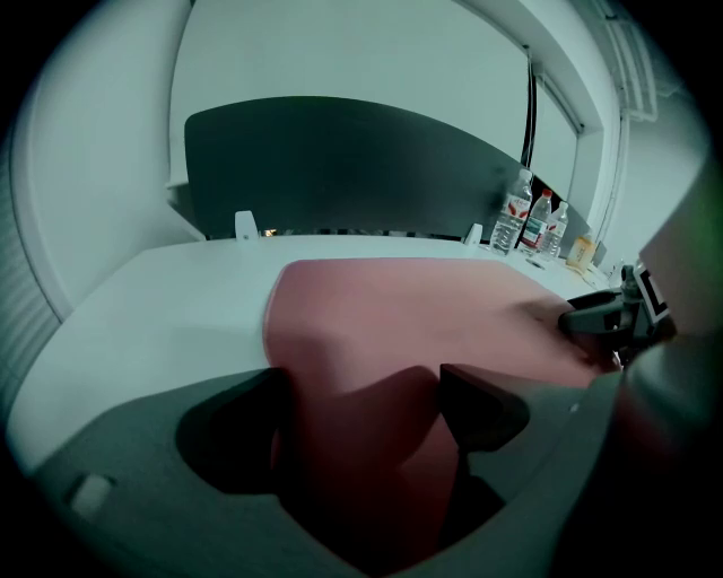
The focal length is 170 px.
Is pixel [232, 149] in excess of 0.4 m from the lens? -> no
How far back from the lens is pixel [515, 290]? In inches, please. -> 8.8 in
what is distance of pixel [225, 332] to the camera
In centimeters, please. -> 12.5 cm
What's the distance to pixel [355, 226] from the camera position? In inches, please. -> 13.3 in
